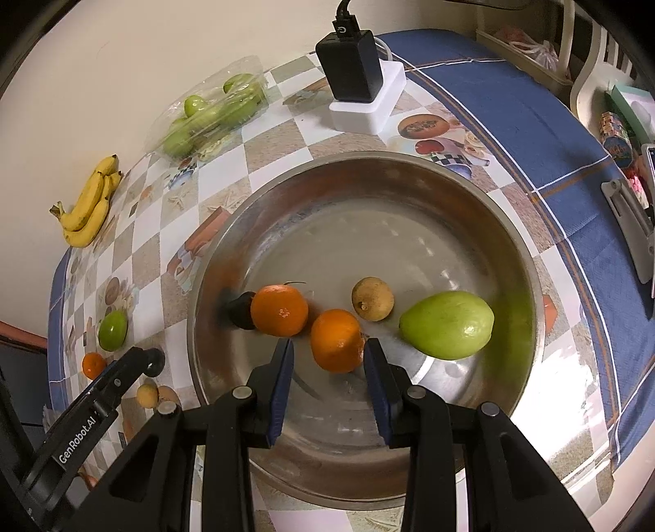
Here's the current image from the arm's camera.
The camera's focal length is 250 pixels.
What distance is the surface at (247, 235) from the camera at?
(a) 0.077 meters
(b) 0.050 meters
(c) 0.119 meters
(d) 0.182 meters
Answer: d
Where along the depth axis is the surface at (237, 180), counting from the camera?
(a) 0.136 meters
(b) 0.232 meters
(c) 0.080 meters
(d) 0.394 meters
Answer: b
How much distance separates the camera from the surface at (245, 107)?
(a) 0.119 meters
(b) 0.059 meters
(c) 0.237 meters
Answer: c
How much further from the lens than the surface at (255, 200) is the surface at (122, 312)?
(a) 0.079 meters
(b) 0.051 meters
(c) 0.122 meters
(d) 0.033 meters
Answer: b
